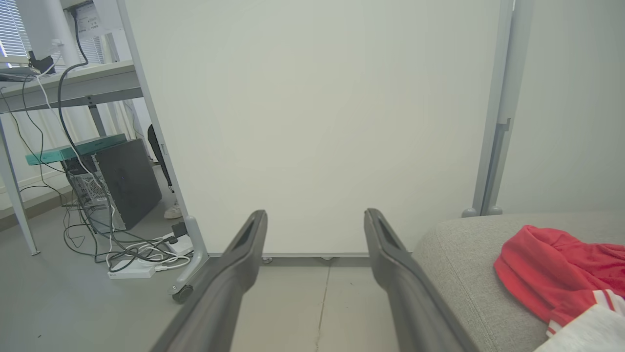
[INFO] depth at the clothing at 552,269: 23.7cm
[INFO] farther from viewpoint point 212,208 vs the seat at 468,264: Point 212,208
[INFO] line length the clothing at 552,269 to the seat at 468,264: 11.6cm
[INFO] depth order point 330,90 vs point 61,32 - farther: Point 61,32
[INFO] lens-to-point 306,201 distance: 76.6cm
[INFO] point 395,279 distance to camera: 7.5cm
